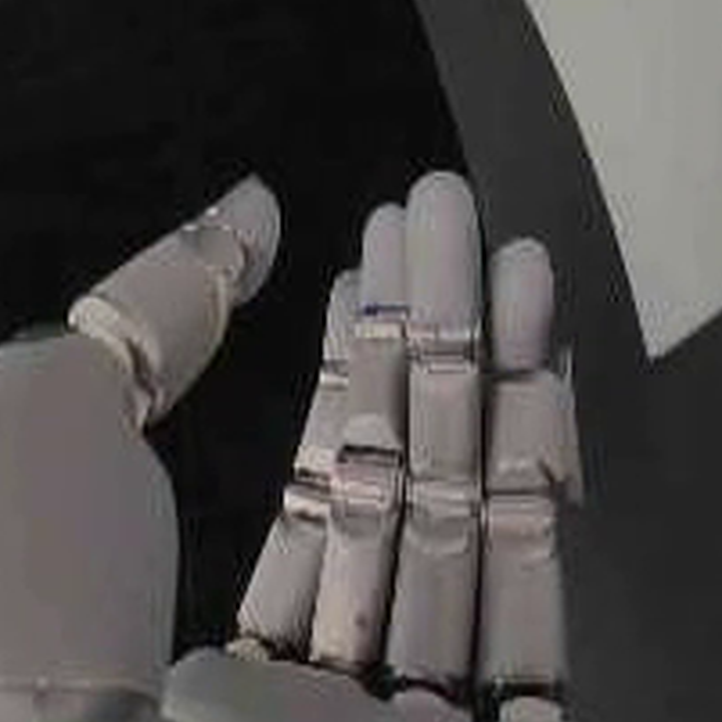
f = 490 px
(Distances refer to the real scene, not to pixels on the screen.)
The estimated distance from point (465, 80) to point (572, 328) is eighteen centimetres.
The depth of point (572, 328) is twenty-seven centimetres.
Straight-line distance, point (364, 134) to point (5, 238): sixty-nine centimetres.
The segment joining point (314, 181) and point (371, 131) has a length of thirteen centimetres.
From the camera's viewpoint, the closer of point (465, 80) and point (5, 238) is point (465, 80).
The depth at point (364, 134) is eighty-two centimetres.
